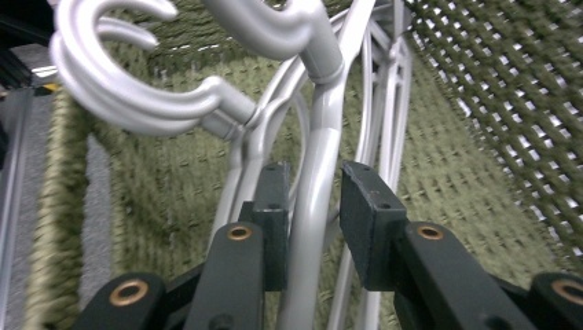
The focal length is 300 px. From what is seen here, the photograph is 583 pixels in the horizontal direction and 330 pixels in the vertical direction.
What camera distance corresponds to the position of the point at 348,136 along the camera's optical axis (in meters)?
0.237

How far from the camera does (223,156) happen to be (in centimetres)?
22.8

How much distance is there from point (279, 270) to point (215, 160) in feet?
0.533

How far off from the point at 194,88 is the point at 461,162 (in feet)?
0.736

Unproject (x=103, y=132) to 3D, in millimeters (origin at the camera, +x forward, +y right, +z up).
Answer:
(133, -84, 14)

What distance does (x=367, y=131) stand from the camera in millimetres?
232

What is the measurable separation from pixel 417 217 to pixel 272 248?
163 mm

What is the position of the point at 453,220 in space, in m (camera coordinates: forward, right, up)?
(0.208, 0.114, -0.040)

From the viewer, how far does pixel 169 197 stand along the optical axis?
0.696 ft

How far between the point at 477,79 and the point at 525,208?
0.101 meters

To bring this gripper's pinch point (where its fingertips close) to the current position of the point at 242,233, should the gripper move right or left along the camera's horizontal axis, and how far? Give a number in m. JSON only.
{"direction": "left", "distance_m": 0.022}

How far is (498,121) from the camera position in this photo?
0.218 meters

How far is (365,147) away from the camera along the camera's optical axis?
0.227 metres

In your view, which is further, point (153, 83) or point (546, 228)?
point (153, 83)

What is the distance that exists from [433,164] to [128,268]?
0.696 feet

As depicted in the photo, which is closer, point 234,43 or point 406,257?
point 406,257

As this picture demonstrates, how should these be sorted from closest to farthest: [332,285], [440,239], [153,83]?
[440,239] → [332,285] → [153,83]

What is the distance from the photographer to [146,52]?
24.8cm

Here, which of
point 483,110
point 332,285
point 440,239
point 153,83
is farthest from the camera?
point 153,83

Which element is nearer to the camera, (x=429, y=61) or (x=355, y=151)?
(x=355, y=151)

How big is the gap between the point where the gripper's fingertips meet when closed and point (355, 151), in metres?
0.126

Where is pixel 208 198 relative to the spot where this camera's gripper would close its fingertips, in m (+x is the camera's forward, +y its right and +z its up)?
(0.100, -0.069, -0.018)

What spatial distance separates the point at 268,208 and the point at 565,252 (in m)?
0.223

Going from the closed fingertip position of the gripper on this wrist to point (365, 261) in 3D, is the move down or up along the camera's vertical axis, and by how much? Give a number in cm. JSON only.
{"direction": "down", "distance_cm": 2.0}

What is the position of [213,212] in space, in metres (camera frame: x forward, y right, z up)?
(0.208, -0.053, -0.034)

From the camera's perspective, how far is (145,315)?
0.052m

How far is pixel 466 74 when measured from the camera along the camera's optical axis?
0.236 meters
